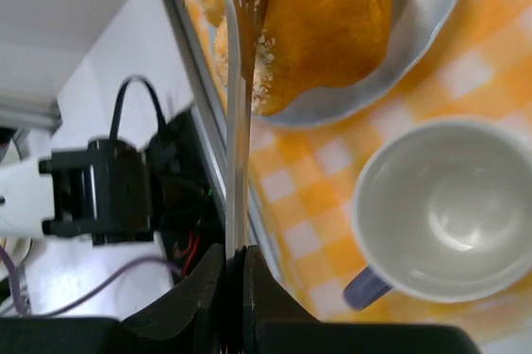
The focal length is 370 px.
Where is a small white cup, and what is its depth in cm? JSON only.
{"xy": [448, 222], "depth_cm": 24.0}
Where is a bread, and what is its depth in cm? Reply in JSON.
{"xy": [324, 38], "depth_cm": 19.7}
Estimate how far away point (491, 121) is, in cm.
23.1
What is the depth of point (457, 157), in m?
0.194
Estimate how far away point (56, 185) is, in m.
0.273
